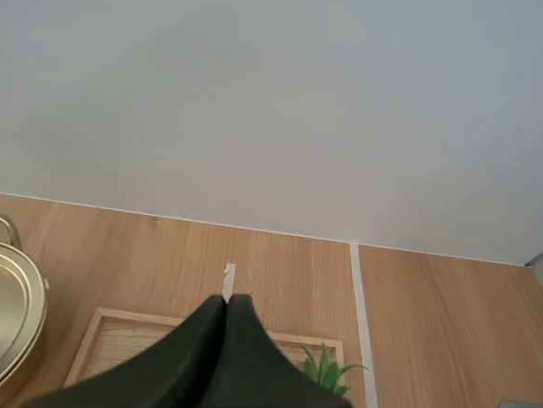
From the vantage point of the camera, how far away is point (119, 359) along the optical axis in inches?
13.98

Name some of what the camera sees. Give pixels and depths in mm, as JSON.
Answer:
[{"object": "tray", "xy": [109, 335], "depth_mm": 369}]

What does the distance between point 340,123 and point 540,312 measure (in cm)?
38.4

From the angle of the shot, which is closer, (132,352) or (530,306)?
(132,352)

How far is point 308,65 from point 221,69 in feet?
0.247

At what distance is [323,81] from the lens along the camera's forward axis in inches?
12.73

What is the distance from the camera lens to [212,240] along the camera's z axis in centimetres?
47.8

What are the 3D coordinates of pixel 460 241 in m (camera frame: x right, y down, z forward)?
(0.257, 0.051, 0.493)

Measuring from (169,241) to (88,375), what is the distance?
0.580ft

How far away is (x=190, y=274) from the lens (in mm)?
440

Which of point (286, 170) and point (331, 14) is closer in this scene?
point (331, 14)

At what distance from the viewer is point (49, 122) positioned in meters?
0.380

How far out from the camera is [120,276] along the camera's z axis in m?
0.425

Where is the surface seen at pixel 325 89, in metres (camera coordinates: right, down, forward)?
(0.048, -0.102, 0.330)

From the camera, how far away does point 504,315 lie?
0.465 meters

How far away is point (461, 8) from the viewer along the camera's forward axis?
270mm

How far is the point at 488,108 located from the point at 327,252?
25.2cm
